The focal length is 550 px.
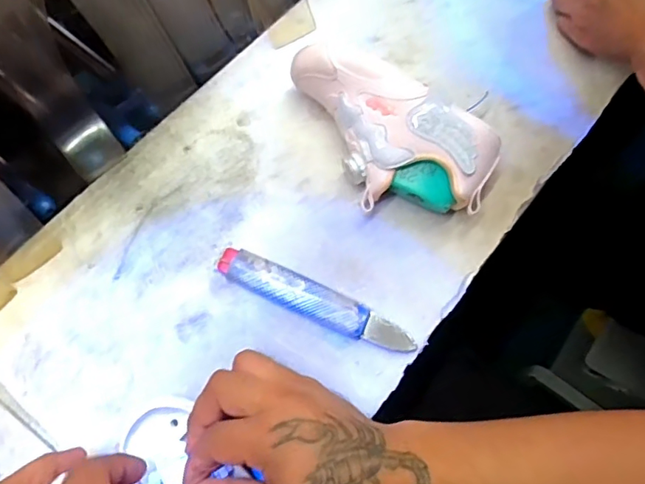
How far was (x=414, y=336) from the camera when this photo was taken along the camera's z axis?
1.388 ft

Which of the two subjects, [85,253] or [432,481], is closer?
[432,481]

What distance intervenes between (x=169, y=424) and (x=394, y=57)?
1.206ft

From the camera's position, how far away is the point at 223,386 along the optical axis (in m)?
0.350

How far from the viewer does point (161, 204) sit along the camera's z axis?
454 millimetres

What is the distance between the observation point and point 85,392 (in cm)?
39.7

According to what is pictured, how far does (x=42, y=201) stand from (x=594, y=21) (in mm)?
519

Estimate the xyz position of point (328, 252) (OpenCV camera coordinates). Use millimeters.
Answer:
(5, 9, 444)

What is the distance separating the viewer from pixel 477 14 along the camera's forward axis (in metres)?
0.528

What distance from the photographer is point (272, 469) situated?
1.016 ft

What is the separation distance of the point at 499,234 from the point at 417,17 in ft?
0.758

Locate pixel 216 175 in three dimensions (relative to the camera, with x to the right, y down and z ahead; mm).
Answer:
(-90, -56, 464)

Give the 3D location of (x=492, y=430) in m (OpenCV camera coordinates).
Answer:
(0.102, 0.113, 0.327)

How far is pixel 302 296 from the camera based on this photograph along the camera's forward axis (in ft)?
1.376

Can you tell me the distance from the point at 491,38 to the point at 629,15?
11.7 cm

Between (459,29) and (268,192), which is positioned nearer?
(268,192)

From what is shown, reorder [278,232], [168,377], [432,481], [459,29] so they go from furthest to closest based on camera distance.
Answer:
[459,29], [278,232], [168,377], [432,481]

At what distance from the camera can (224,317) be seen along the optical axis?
1.381 feet

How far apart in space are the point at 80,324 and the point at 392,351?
238 mm

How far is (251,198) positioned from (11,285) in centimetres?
19.9

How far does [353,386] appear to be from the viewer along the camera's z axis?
40.9 cm

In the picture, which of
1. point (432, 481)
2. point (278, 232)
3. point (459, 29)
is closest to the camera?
point (432, 481)

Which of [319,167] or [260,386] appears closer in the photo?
[260,386]
